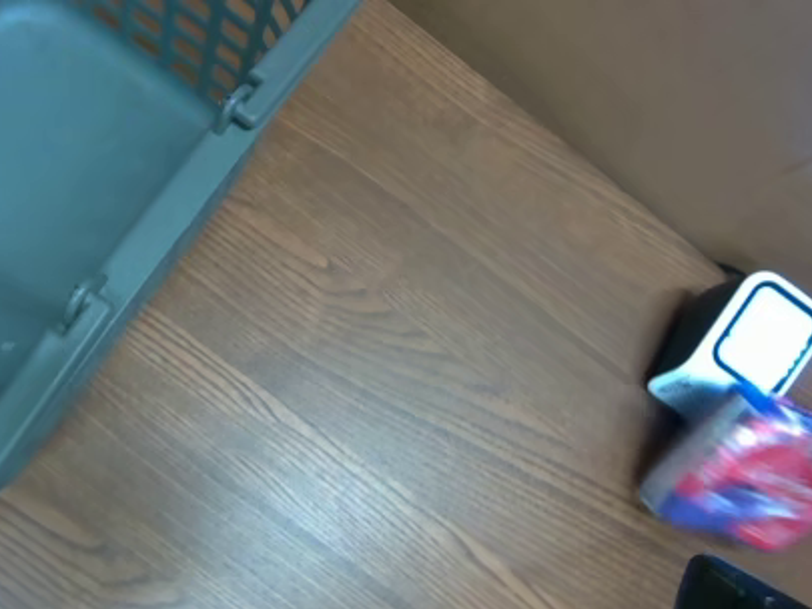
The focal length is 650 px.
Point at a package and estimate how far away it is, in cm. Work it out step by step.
Pixel: (752, 479)
Endpoints: (708, 530), (810, 414)
Apparent size = √((810 - 708)² + (530 - 414)²) = 154 px
Actual size ≈ 12.0 cm
Distance from the camera = focal length × actual size / apparent size = 650 × 12.0 / 154 = 50.6 cm
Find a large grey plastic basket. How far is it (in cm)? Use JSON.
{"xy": [1, 143], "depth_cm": 49.6}
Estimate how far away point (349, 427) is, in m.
0.531
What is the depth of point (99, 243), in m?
0.499
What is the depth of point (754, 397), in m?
0.526
